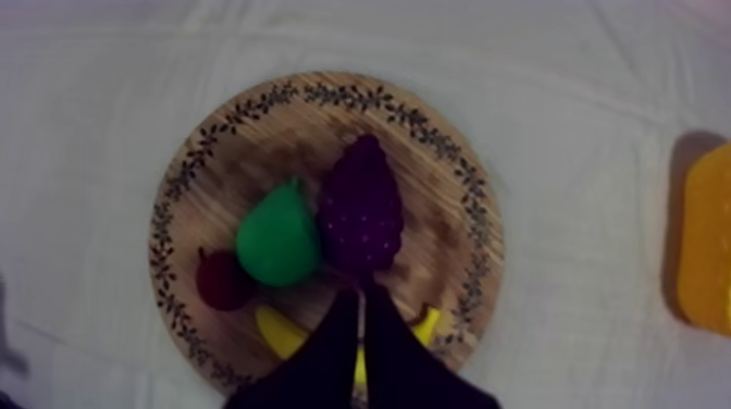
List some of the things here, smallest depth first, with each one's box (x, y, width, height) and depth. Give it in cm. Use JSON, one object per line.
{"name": "green toy pear", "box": [235, 178, 86, 109], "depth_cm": 29.2}
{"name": "purple toy grapes", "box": [317, 135, 87, 140], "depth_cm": 29.9}
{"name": "red toy cherry", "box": [196, 251, 60, 60], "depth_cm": 30.0}
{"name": "yellow toy banana", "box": [255, 306, 186, 78], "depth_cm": 32.5}
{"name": "round wooden plate", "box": [149, 72, 355, 322], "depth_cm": 34.4}

